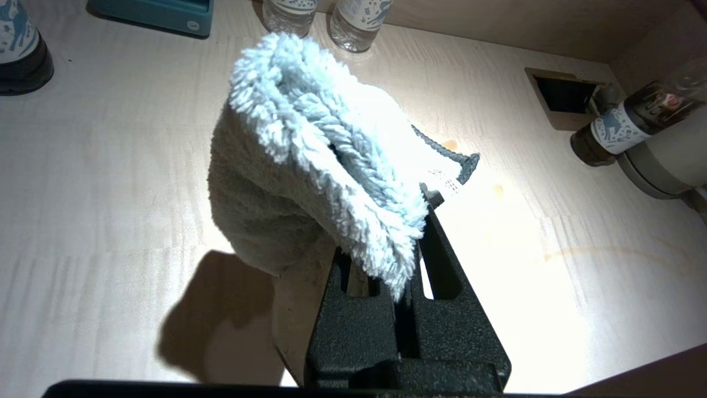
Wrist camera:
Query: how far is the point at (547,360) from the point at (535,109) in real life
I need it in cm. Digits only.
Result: 39.7
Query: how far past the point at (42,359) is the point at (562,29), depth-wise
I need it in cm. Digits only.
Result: 38.8
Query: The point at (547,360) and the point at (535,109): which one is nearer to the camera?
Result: point at (547,360)
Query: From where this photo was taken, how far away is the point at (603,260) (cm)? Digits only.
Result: 50.7
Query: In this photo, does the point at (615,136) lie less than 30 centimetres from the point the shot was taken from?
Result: nope
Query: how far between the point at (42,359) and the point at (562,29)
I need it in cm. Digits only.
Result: 82.6
